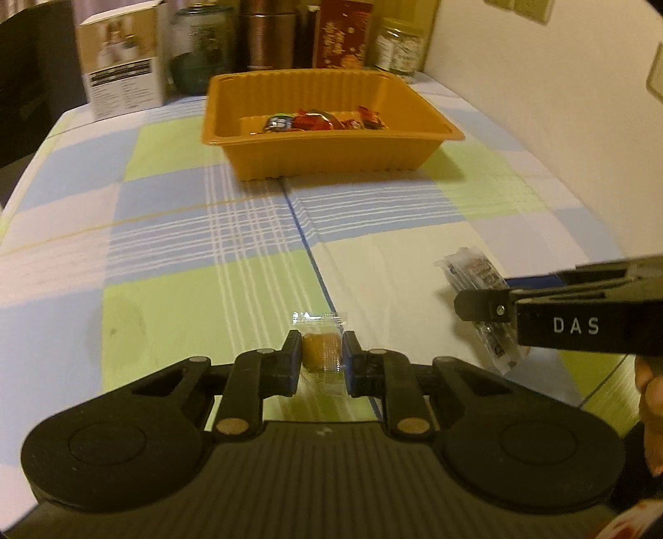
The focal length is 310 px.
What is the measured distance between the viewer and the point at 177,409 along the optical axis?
62mm

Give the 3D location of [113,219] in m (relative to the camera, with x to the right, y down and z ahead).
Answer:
(-0.207, -0.042, 0.253)

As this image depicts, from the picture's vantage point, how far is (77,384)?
15.3 cm

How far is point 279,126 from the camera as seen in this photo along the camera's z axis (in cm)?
35.0

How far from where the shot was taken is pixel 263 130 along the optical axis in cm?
35.0

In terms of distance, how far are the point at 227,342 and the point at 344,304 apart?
0.290 ft

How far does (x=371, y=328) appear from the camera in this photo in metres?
0.21

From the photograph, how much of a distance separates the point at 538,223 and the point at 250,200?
342 mm

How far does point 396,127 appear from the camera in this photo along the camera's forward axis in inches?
15.70

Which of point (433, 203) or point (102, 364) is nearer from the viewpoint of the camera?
point (102, 364)

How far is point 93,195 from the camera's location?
0.27 metres

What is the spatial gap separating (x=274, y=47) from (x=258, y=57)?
0.108 feet

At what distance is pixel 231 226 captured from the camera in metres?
0.27

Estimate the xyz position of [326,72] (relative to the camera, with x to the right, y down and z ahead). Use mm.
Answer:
(4, -270, 384)

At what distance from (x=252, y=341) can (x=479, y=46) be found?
2.253 ft

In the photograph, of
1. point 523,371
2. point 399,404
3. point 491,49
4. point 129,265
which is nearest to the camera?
point 399,404

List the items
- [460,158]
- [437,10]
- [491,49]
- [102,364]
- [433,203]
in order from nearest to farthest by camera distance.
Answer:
[102,364] → [433,203] → [460,158] → [491,49] → [437,10]

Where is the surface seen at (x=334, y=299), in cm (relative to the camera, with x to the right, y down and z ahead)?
(0.8, 2.8, 22.8)

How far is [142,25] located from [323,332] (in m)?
0.49

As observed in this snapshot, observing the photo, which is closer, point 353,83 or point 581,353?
point 581,353

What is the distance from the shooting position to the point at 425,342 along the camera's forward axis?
0.689ft

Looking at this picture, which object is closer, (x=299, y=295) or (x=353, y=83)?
(x=299, y=295)

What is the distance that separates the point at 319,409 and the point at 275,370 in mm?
97
